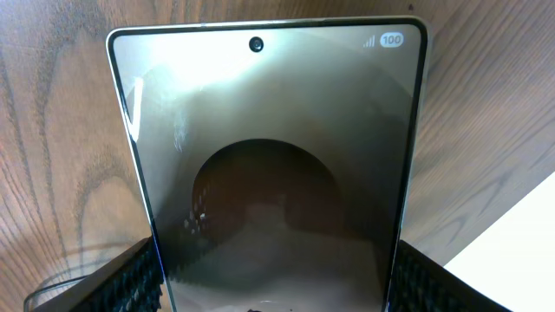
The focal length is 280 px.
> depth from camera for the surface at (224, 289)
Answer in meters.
approx. 0.098 m
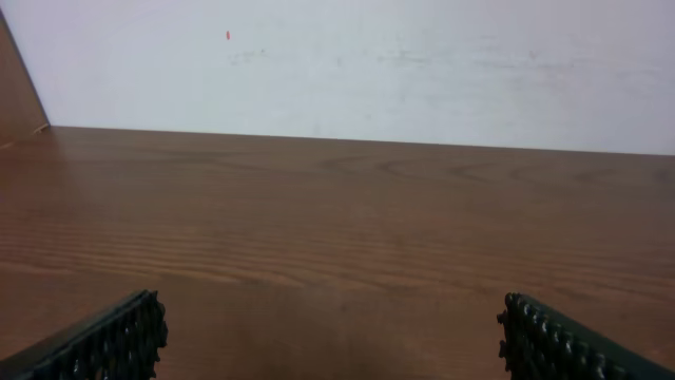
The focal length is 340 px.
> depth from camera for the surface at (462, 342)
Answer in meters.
approx. 0.273 m
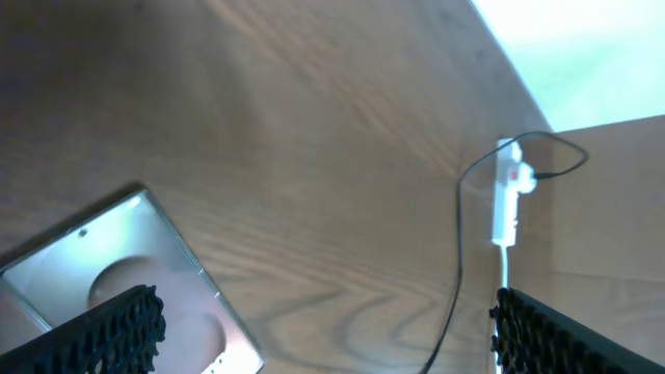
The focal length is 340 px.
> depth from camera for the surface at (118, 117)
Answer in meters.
approx. 0.206 m
